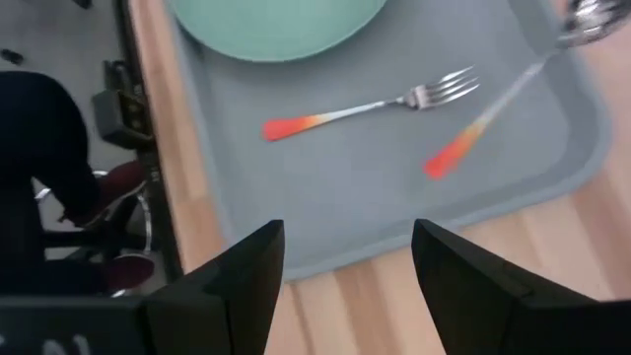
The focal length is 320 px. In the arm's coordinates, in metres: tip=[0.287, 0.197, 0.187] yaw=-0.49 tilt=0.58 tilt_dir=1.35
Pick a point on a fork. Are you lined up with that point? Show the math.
Fork: pixel (426, 97)
Going straight down, the gripper lands at: (367, 240)
Error right in the picture ≈ 0.060 m
Error up in the picture ≈ 0.136 m
Picture right, in the arm's axes = (cos(yaw), sin(yaw)) = (cos(-0.49), sin(-0.49)) = (0.882, -0.471)
Picture up, in the arm's axes = (-sin(yaw), cos(yaw)) = (0.471, 0.882)
Move = error right * picture right + error up * picture up = 0.060 * (0.882, -0.471) + 0.136 * (0.471, 0.882) = (0.117, 0.092) m
Goal = tip + move = (0.287, 0.197) + (0.117, 0.092) = (0.404, 0.289) m
Length of the move = sqrt(0.117^2 + 0.092^2) = 0.149 m
Lined up (within 0.02 m)? 0.149 >= 0.02, so no
